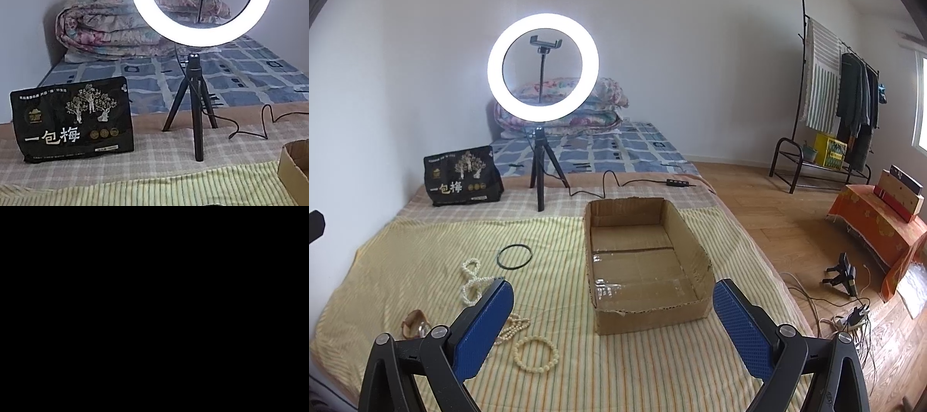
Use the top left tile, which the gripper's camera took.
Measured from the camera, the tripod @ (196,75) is 60.5 cm away.
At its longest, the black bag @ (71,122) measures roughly 23.5 cm.
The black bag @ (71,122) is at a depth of 59.9 cm.
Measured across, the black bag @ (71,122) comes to 14.8 cm.
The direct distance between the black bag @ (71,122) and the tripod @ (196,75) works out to 25.9 cm.
